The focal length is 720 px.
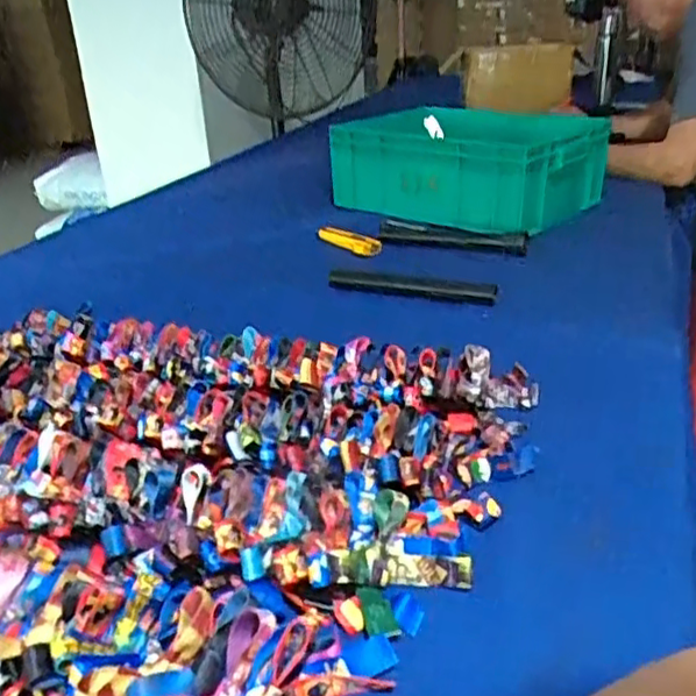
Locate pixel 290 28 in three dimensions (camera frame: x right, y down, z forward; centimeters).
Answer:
(-15.1, -83.6, 187.7)

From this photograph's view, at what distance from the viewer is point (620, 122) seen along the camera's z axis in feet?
4.798

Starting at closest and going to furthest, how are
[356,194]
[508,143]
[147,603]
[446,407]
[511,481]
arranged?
[147,603] → [511,481] → [446,407] → [508,143] → [356,194]

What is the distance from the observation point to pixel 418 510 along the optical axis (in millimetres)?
525

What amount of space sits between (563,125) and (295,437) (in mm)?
624

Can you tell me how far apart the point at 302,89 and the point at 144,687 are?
1904mm

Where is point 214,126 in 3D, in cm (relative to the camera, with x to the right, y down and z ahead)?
(-39.8, -66.2, 214.2)

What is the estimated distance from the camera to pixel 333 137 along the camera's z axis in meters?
1.178

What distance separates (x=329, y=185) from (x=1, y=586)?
934 millimetres

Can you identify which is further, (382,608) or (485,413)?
(485,413)

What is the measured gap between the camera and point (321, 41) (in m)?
1.879

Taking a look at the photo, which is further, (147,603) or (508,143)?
(508,143)

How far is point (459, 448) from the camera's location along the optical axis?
22.58 inches

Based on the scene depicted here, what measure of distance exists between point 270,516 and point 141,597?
106 mm

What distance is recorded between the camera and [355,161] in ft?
3.886

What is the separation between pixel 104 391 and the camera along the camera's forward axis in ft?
2.238

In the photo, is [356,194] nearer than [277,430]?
No

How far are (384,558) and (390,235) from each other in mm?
707

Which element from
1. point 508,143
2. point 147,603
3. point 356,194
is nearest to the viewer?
point 147,603

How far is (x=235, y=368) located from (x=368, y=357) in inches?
5.12

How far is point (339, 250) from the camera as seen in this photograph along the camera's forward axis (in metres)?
1.120

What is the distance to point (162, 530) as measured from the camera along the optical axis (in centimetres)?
50.4

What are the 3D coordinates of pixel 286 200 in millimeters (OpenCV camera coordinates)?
(-99, -238, 1161)
